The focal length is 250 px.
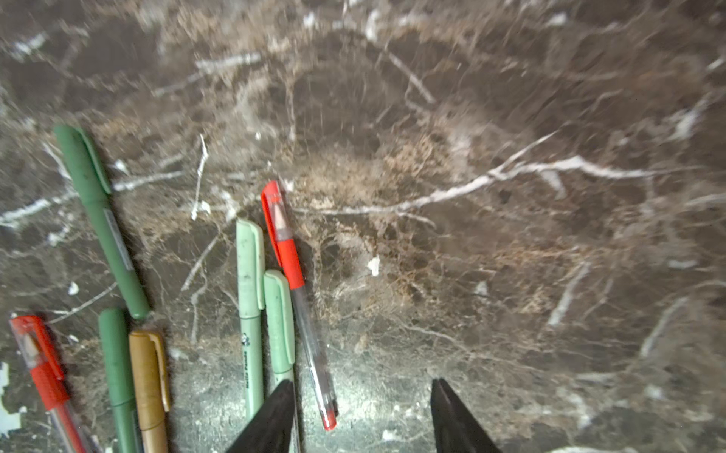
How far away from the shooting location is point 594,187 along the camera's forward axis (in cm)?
15.5

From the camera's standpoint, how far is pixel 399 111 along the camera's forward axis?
166 millimetres

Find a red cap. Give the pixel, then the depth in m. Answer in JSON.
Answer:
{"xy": [277, 219], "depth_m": 0.162}

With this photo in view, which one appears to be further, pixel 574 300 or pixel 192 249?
pixel 192 249

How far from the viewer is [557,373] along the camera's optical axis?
0.15 m

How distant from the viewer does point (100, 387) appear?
0.586ft

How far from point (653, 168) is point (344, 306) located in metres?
0.20

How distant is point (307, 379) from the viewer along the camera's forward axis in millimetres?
165

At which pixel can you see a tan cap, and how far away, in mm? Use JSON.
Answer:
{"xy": [148, 368], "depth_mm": 166}

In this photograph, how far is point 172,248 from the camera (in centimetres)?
17.7

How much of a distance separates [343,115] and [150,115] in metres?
0.14

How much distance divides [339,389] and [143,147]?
20.8cm

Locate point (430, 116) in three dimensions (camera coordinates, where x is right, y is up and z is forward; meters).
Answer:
(0.045, 0.067, 0.164)

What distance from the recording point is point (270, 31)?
0.18 metres

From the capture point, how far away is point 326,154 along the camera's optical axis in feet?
0.56

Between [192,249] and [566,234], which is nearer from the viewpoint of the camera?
[566,234]

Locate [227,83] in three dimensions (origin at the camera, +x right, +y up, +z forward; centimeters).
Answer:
(-9.3, 9.4, 17.7)

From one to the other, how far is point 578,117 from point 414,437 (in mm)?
213

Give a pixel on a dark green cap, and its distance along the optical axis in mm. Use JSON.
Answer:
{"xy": [80, 161], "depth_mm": 174}
